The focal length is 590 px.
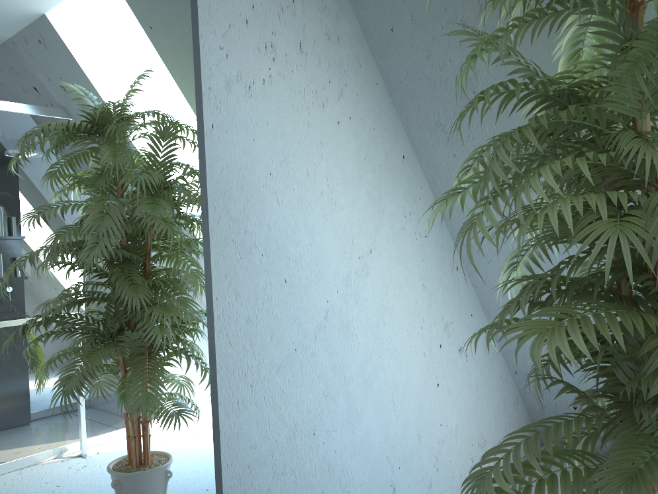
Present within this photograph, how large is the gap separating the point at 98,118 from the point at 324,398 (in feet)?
3.71

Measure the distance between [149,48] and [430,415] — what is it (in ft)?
5.87

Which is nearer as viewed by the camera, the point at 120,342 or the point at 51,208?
the point at 51,208

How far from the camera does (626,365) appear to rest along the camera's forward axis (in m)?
1.20

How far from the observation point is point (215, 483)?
5.42 feet

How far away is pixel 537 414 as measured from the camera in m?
3.18

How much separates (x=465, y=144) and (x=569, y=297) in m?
1.20

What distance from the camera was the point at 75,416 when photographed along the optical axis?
1.36 m

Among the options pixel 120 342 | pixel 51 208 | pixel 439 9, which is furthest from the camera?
pixel 439 9

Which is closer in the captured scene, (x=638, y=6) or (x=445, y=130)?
(x=638, y=6)

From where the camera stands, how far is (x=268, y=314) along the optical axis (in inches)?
71.1

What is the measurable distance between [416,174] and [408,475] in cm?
122

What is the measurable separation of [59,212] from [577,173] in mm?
1155

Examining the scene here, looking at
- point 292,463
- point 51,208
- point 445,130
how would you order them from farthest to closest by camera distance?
point 445,130, point 292,463, point 51,208

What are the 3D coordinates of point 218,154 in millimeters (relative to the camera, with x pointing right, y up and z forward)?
(-318, 265, 1681)

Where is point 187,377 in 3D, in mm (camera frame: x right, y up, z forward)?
(-384, -355, 1595)

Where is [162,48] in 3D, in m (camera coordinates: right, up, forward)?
(-0.45, 0.53, 1.57)

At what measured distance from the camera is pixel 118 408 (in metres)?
1.44

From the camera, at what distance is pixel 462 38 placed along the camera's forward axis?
2.03m

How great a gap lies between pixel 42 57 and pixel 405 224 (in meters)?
1.47

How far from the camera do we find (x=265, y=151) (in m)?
1.82

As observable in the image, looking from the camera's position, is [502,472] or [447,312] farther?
[447,312]

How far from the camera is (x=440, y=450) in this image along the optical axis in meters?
2.52
